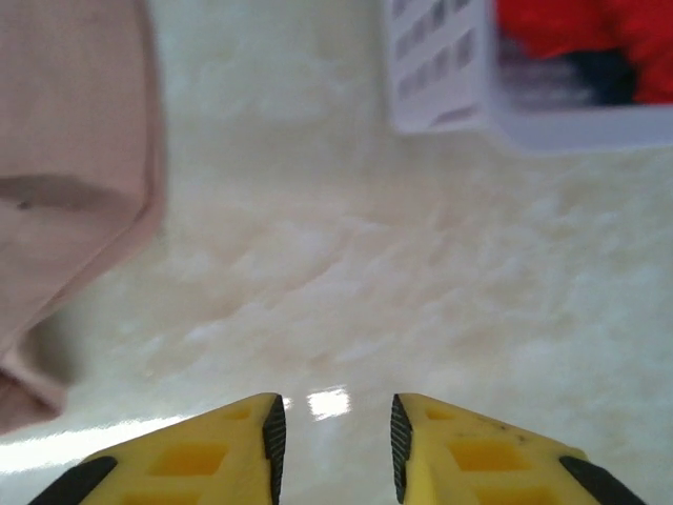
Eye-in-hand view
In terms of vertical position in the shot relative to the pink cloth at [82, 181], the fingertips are further down.
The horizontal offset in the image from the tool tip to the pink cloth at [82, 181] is 4 inches left.
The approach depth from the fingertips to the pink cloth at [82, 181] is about 3 inches.
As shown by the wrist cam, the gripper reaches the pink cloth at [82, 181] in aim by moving up.
